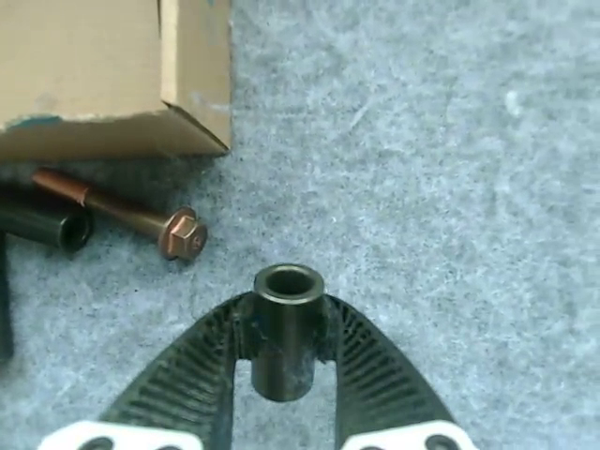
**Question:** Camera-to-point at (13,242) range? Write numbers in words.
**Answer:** Seven inches

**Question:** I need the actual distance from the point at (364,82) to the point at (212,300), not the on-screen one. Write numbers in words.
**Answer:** Four inches

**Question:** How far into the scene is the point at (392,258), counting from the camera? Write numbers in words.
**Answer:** Six inches

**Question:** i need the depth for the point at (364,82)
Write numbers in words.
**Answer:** Six inches

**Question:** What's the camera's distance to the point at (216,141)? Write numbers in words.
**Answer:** Six inches

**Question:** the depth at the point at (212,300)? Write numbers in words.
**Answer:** Six inches

